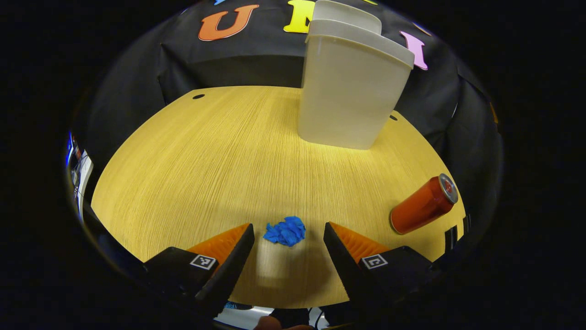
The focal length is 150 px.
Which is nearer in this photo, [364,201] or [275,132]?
[364,201]

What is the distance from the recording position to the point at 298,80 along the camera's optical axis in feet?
1.53

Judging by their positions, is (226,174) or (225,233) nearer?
(225,233)

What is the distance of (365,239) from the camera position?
3.93 inches

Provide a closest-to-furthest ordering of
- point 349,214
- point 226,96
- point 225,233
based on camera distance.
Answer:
1. point 225,233
2. point 349,214
3. point 226,96

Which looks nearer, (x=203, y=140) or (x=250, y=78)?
(x=203, y=140)

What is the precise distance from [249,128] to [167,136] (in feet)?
0.62

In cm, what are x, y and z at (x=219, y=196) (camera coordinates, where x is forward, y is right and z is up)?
(16.5, -9.1, -4.2)

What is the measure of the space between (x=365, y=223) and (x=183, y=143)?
1.091 ft

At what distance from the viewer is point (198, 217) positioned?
0.14 meters

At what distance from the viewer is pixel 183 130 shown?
245 mm

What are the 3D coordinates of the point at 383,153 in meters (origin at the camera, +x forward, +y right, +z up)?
(0.267, 0.194, 0.032)

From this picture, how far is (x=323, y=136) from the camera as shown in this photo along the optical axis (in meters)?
0.24

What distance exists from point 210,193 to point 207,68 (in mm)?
611

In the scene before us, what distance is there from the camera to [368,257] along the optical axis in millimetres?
66

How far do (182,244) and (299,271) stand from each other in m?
0.14

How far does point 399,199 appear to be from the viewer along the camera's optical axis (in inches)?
7.48

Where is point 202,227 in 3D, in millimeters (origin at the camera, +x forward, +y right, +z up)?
(133, -103, -79)

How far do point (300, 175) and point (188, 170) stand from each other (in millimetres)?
169

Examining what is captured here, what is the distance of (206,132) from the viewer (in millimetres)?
245

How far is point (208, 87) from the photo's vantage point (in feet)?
1.55

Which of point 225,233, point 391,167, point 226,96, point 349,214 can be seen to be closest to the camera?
point 225,233

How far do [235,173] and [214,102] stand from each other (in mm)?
311
